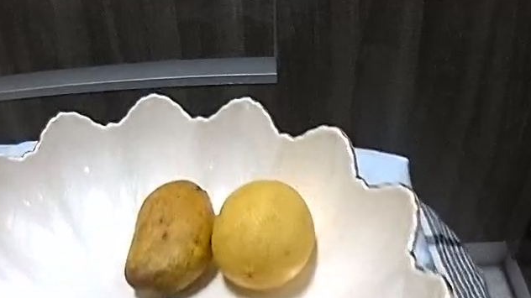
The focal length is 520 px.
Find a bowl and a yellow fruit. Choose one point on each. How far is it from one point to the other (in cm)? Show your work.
Bowl: at (34, 238), depth ~ 30.1 cm
Yellow fruit: at (263, 243), depth ~ 25.5 cm
Gap across the image ~ 14.4 cm
Depth gap = 30.1 - 25.5 = 4.6 cm
Straight-line distance = sqrt(gap across the image**2 + depth gap**2) = sqrt(14.4**2 + 4.6**2) = 15.1 cm
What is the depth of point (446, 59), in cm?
61.9
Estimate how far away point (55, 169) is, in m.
0.314
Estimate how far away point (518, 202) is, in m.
0.776
